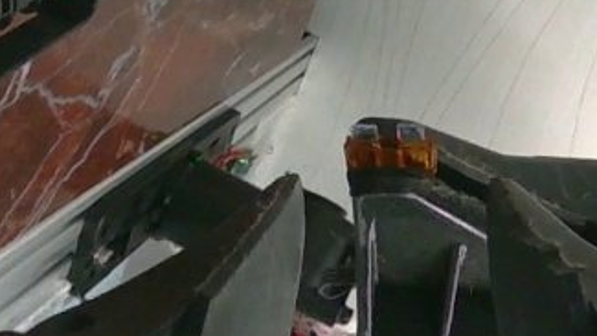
the fuse @ (392, 145) distance from lens: 15 centimetres
